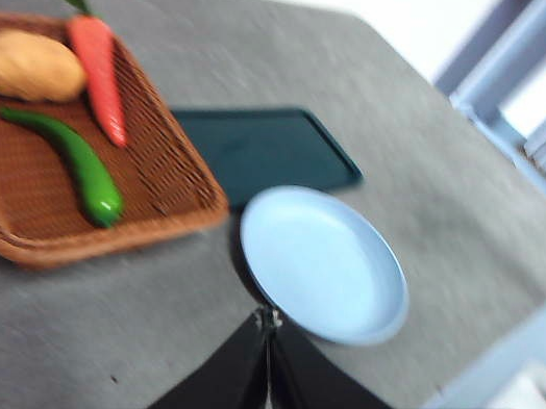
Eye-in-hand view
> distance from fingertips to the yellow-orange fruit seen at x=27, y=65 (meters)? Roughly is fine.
The straight-line distance between the gripper tips and the yellow-orange fruit seen at x=27, y=65 is 0.41 m.
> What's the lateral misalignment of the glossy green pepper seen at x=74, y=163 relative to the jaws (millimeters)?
The horizontal offset in the image from the tool tip to the glossy green pepper seen at x=74, y=163 is 168 mm left.
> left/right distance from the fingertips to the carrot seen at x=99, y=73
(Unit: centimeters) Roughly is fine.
The lateral offset of the carrot seen at x=99, y=73 from the gripper fingertips is 17 cm left.
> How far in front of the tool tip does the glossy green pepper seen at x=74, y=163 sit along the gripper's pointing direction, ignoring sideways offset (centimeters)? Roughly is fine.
The approach-axis offset between the TCP and the glossy green pepper seen at x=74, y=163 is 29 cm.
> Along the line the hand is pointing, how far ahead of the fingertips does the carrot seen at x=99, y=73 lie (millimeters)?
To be level with the carrot seen at x=99, y=73, the gripper must still advance 384 mm.
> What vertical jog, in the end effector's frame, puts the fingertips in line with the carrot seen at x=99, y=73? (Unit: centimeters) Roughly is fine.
In the gripper's frame, the vertical correction needed to align with the carrot seen at x=99, y=73 is 5 cm up.
